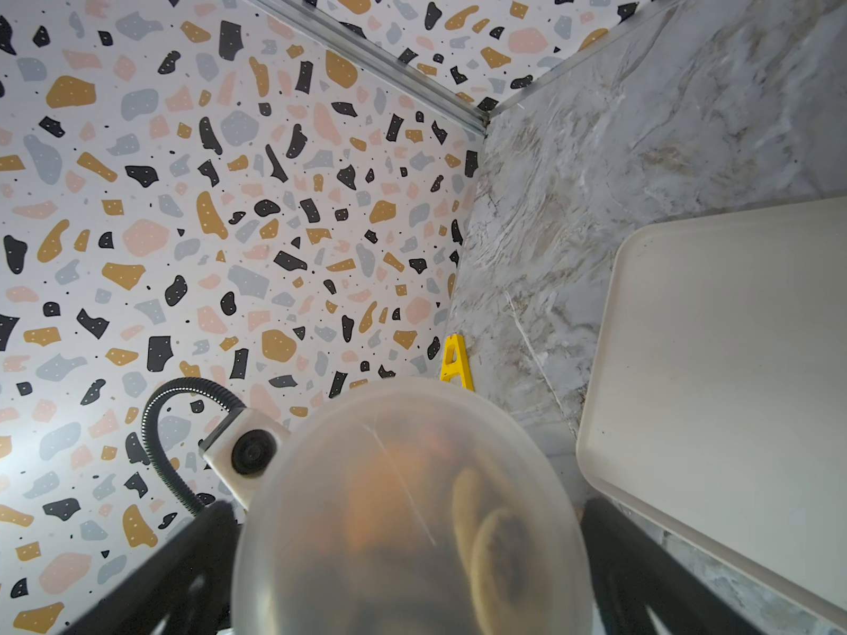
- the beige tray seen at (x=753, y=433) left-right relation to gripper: right
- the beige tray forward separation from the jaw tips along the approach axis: 153 mm
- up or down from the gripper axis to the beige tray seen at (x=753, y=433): down
